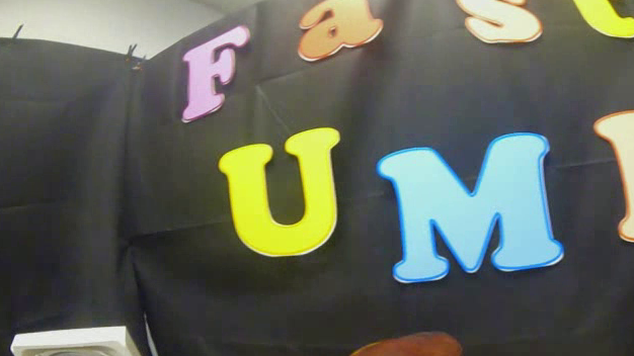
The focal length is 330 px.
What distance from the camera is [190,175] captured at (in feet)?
2.761

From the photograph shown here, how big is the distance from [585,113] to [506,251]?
36.3 cm

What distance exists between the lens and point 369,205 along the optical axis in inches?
24.75

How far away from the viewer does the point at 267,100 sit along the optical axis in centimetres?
78.6

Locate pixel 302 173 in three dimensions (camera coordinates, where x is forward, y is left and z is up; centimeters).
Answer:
(69.5, 3.2, 1.2)

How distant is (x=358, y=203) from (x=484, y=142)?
0.285 metres

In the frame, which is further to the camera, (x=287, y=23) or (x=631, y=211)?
(x=287, y=23)

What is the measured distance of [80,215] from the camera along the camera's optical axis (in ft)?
2.775

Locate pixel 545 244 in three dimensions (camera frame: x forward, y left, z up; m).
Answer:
(0.468, -0.410, -0.120)

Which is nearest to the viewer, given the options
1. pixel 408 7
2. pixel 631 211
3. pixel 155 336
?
pixel 631 211

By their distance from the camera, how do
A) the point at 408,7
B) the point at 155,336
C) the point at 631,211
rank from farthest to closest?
the point at 155,336 > the point at 408,7 > the point at 631,211

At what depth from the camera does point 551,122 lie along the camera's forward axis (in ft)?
1.648

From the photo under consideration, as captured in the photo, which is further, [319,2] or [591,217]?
[319,2]

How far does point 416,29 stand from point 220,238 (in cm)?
73.1

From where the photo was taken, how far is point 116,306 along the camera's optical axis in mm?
774

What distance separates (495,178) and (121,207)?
39.14 inches

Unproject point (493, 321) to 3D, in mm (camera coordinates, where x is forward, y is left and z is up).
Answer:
(479, -325, -292)

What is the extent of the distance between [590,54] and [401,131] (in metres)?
0.507

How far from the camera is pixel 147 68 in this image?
105.3 cm

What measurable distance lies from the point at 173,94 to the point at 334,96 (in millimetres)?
565

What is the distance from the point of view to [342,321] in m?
0.602

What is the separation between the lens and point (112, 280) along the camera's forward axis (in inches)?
31.34

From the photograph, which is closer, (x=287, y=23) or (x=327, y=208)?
(x=327, y=208)
